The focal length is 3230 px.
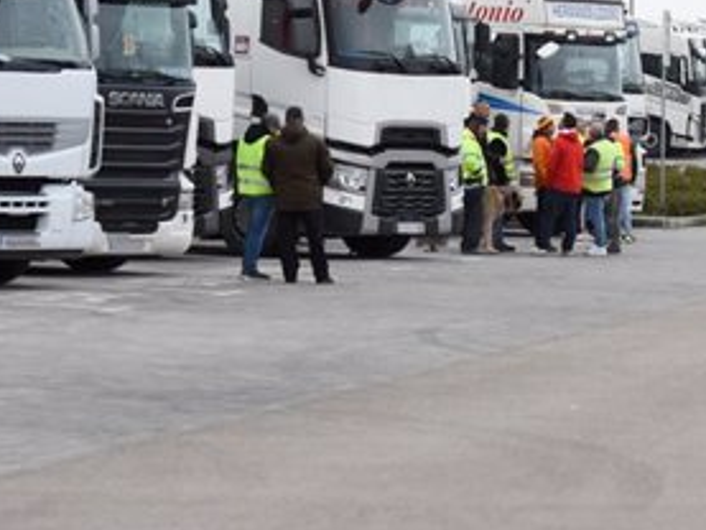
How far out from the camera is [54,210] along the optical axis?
94.7ft

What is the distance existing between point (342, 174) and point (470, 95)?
3.02 meters

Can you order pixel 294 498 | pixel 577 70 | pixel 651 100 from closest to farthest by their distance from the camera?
pixel 294 498 → pixel 577 70 → pixel 651 100

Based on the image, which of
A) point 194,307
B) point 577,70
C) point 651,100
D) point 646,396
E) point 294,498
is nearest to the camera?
point 294,498

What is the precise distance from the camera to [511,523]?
13.0m

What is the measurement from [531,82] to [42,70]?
1448 centimetres

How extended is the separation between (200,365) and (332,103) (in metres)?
13.6

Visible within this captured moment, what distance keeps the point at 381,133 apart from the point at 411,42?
3.66 ft

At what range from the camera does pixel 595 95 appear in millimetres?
42985

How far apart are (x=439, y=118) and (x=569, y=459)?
20.5m

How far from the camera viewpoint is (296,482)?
48.0 ft

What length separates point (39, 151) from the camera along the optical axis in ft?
94.3

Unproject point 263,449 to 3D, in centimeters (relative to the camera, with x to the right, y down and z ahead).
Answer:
(-44, 92, 1621)

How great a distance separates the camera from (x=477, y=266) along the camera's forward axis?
117 feet

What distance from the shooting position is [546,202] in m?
39.1

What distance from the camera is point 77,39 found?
29200 mm

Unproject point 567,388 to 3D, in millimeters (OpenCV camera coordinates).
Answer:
(1313, 760, 19842)

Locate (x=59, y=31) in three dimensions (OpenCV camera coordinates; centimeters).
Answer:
(-262, -209, 2908)

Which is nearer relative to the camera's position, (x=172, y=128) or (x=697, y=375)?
(x=697, y=375)

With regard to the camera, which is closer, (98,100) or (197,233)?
(98,100)

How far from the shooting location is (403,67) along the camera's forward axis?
3542 cm

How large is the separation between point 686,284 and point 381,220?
4352 mm

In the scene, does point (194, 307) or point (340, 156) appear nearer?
point (194, 307)
